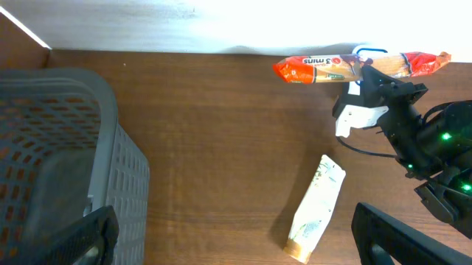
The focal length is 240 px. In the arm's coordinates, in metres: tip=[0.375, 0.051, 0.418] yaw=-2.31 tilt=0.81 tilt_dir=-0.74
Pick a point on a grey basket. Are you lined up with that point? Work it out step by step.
Grey basket: pixel (60, 110)
Where the gripper would land if lowered straight down: (235, 220)
Error right in the picture ≈ -0.261 m
Error up in the picture ≈ 0.150 m
Picture right, in the arm's axes = (cos(yaw), sin(yaw)) = (cos(-2.31), sin(-2.31)) = (-0.674, -0.739)
Picture up, in the arm's axes = (-sin(yaw), cos(yaw)) = (0.739, -0.674)
Move = error right · picture right + error up · picture up = -0.261 · (-0.674, -0.739) + 0.150 · (0.739, -0.674) = (0.287, 0.092) m
Goal = tip + move = (0.375, 0.051) + (0.287, 0.092) = (0.662, 0.143) m
Distance to move = √(0.287² + 0.092²) = 0.301 m
Lined up (within 0.02 m)? 0.301 ≥ 0.02, so no
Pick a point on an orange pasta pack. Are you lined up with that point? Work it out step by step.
Orange pasta pack: pixel (327, 68)
Where the gripper would land if lowered straight down: (235, 220)
Error right in the picture ≈ 0.173 m
Error up in the picture ≈ 0.276 m
Picture right, in the arm's axes = (cos(yaw), sin(yaw)) = (cos(-2.31), sin(-2.31)) = (-0.674, -0.739)
Picture up, in the arm's axes = (-sin(yaw), cos(yaw)) = (0.739, -0.674)
Move = error right · picture right + error up · picture up = 0.173 · (-0.674, -0.739) + 0.276 · (0.739, -0.674) = (0.087, -0.314) m
Goal = tip + move = (0.375, 0.051) + (0.087, -0.314) = (0.462, -0.263) m
Distance to move = √(0.087² + (-0.314)²) = 0.326 m
Lined up (within 0.02 m)? 0.326 ≥ 0.02, so no
